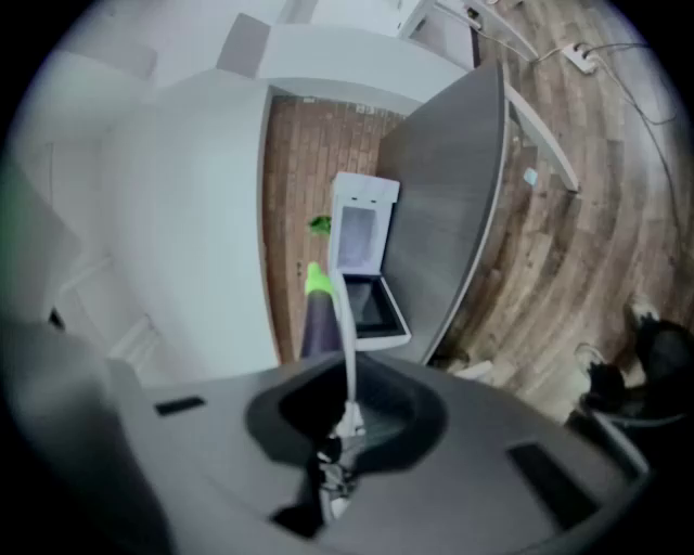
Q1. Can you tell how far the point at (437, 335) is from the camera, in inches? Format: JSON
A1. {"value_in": 14.9}

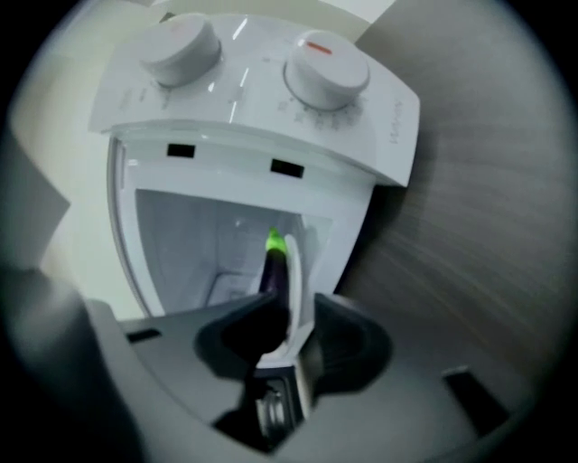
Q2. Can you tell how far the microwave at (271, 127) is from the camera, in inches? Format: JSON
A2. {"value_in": 2.2}

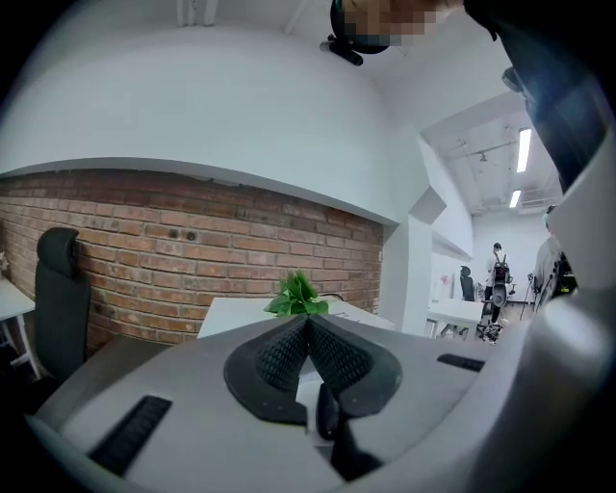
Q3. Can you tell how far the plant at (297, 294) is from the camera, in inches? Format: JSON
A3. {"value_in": 12.2}

